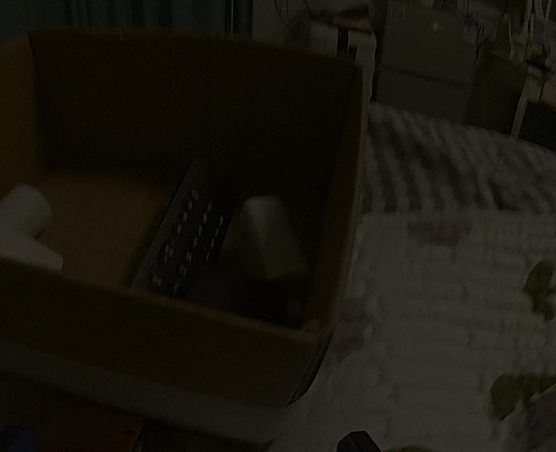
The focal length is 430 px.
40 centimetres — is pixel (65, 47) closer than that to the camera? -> Yes
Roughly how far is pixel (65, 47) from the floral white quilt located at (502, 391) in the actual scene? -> Roughly 32.7 centimetres
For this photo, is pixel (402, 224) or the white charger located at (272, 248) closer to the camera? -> The white charger located at (272, 248)
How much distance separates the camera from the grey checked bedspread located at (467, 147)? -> Roughly 43.4 centimetres
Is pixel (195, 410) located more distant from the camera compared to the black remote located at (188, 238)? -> No
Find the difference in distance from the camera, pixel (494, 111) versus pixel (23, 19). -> Roughly 33.6 centimetres
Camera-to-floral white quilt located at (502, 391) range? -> Roughly 19.8 centimetres
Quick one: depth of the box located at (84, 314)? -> Roughly 10.8 centimetres
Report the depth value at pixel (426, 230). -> Roughly 27.7 centimetres
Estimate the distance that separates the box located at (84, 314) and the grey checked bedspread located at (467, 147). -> Roughly 43.4 centimetres
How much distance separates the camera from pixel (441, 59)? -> Roughly 156.0 centimetres
